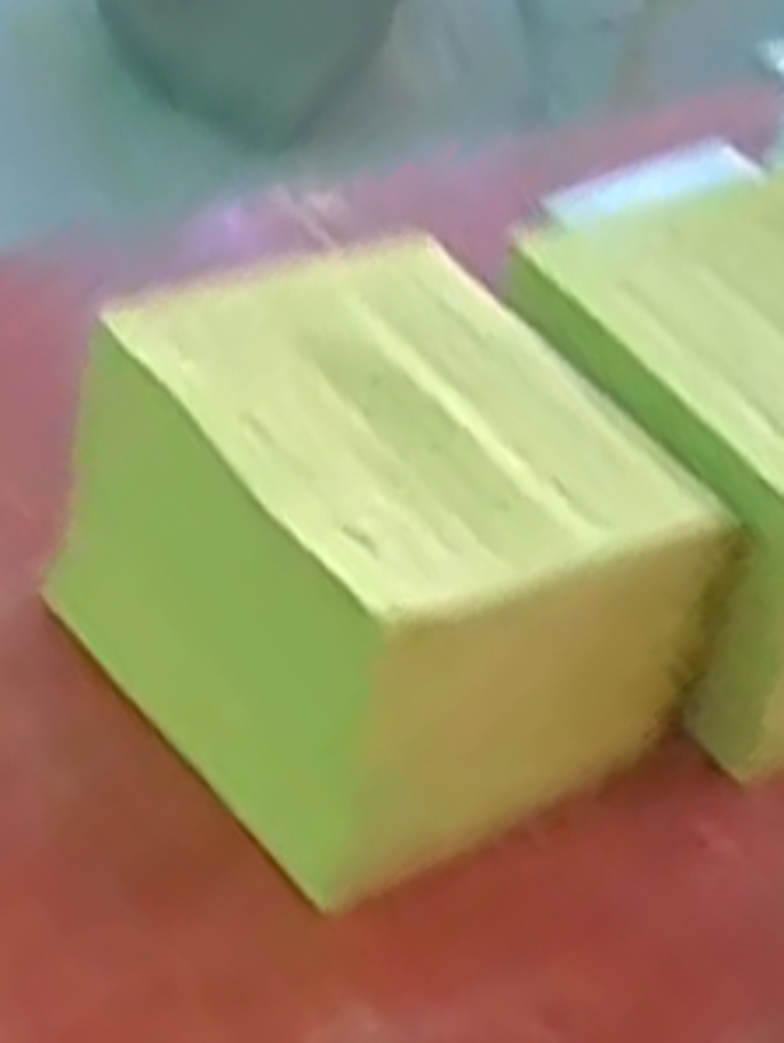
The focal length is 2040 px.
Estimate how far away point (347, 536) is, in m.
0.545
